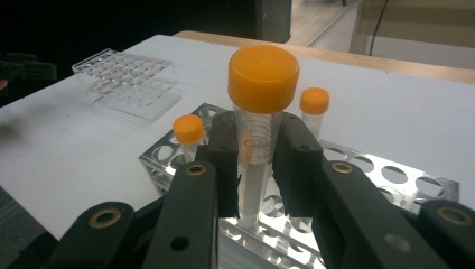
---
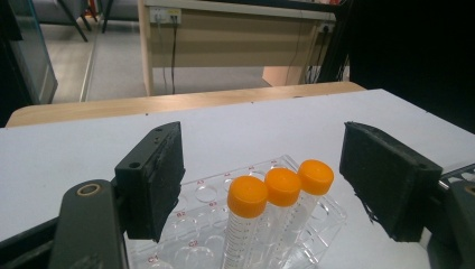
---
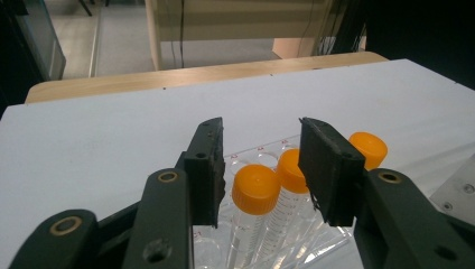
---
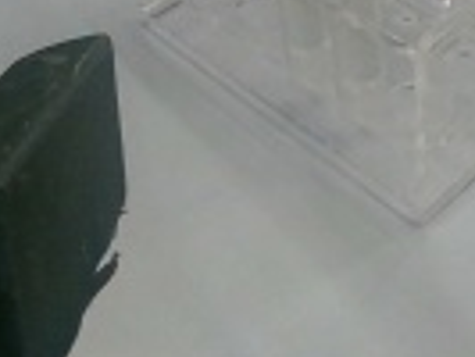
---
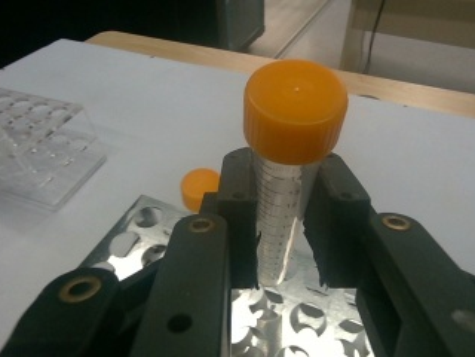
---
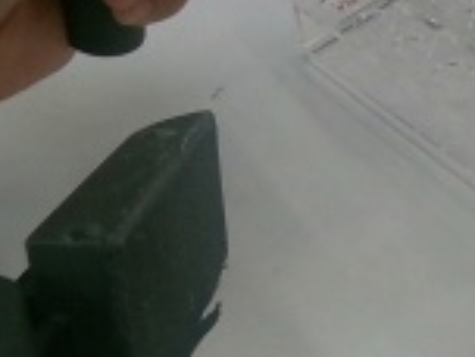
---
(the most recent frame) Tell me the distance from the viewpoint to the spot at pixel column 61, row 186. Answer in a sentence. That's 31.4 cm.
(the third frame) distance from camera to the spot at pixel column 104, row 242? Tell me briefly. Maybe 6.2 cm.
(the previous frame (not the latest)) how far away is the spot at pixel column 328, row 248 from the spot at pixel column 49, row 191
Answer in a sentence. I get 32.5 cm.
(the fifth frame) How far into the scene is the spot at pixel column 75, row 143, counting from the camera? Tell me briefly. Maybe 33.7 cm.
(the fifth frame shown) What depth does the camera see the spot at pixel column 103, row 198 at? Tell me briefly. Estimated at 33.0 cm.
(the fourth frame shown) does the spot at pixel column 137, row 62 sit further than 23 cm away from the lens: yes
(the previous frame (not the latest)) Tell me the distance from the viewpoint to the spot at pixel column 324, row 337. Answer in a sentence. That's 15.8 cm.
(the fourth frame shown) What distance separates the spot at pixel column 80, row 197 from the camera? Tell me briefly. 9.1 cm from the camera.
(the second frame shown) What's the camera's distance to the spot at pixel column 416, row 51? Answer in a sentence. It's 108.4 cm away.
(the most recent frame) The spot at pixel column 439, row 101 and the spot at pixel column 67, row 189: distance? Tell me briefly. About 16.2 cm apart.
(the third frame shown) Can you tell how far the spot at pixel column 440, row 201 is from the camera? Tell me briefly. Roughly 25.7 cm.
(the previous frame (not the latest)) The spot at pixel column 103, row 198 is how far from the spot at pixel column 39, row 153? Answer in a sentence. It comes to 7.1 cm.
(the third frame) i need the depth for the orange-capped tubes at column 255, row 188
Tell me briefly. Maybe 10.3 cm.
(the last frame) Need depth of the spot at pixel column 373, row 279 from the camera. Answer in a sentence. It's about 24.5 cm away.
